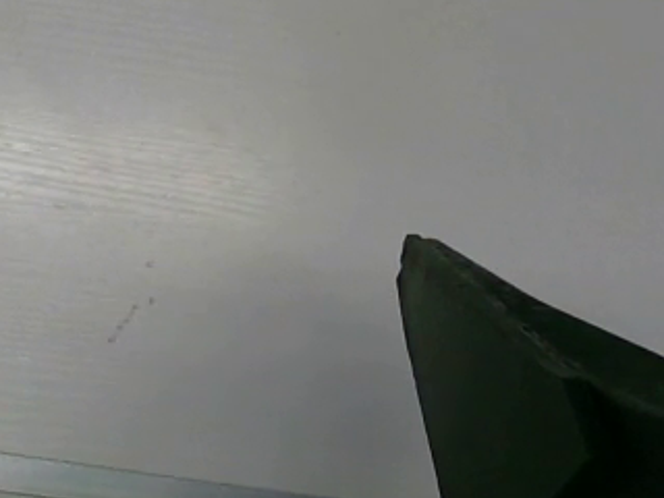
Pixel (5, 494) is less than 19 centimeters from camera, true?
No
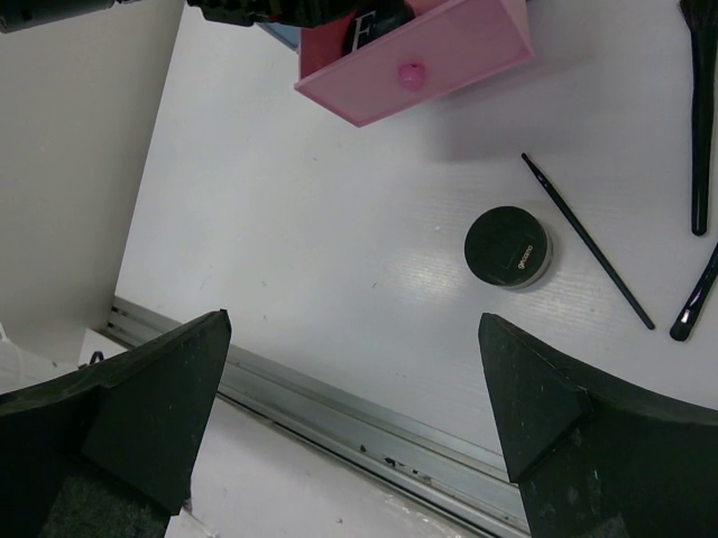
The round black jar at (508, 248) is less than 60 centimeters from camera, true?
Yes
